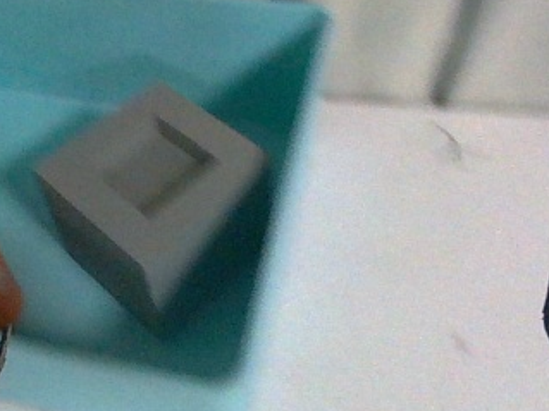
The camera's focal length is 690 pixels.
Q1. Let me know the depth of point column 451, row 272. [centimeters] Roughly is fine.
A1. 42 cm

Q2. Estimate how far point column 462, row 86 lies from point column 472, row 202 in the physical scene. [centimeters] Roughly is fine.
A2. 9 cm

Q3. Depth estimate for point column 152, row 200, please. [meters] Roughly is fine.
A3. 0.34 m

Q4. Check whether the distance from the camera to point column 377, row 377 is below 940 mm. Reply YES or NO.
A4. YES

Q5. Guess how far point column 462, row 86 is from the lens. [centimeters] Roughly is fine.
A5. 48 cm

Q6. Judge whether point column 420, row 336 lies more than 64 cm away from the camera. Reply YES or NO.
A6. NO

